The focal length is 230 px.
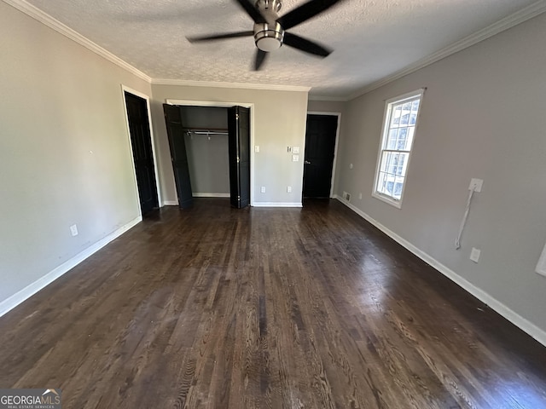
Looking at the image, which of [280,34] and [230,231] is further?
[230,231]

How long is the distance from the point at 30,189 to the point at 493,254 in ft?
14.0

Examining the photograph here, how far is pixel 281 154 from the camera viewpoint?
4.91 meters

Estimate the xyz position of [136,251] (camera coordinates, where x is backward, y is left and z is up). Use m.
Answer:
(-2.96, 1.78, -0.61)

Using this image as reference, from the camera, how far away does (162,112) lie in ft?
14.9

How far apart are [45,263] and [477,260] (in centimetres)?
424

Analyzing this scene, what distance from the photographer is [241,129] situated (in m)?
4.56

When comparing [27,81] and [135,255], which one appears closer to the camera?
[27,81]

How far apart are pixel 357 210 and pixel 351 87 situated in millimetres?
2488

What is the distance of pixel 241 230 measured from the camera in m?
3.75

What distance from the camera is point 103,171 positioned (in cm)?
308

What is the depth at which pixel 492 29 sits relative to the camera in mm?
2068

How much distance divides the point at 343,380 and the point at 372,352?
13.2 inches

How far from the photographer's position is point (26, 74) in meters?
2.00

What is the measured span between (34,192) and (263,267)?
2.32 m

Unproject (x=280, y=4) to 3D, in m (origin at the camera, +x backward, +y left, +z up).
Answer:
(-1.68, -0.05, 1.48)

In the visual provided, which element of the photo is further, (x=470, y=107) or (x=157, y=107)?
(x=157, y=107)

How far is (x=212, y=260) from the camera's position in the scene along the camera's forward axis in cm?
279

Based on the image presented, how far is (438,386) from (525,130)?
2.06m

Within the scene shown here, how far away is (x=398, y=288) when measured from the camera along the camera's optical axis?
2.34 meters

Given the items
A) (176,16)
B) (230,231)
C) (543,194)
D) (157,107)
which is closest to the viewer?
(543,194)

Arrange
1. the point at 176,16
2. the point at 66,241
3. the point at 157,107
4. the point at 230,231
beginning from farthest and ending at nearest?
the point at 157,107 → the point at 230,231 → the point at 66,241 → the point at 176,16

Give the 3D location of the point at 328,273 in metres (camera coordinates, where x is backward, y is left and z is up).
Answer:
(-2.58, -0.62, -0.78)
